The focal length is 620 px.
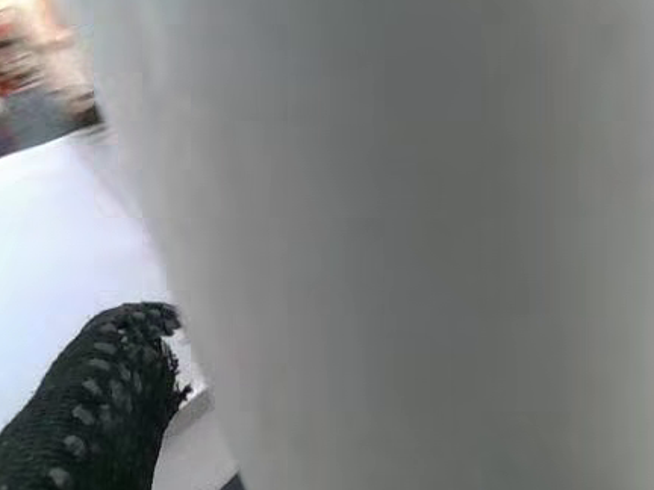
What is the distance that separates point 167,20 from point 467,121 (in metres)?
0.023

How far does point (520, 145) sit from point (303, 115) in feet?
0.047

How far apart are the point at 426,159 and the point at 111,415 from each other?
48 mm

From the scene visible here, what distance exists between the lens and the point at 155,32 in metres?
0.047

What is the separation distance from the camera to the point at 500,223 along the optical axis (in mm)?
42

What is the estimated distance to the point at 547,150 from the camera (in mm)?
42

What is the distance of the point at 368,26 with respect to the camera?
0.036 meters

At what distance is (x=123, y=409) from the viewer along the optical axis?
0.225 ft

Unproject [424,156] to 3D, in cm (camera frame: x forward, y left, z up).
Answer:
(3.9, -0.6, 0.6)

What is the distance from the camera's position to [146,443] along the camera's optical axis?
0.073 meters

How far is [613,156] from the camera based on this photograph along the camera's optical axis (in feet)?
0.177

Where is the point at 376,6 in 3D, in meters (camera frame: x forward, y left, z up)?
(0.036, -0.003, 0.014)

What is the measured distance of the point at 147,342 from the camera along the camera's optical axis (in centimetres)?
7.9

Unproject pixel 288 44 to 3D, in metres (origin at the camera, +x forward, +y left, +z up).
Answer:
(0.038, 0.002, 0.012)

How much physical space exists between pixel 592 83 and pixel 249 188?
1.00 inches

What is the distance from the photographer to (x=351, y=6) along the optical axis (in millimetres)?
36
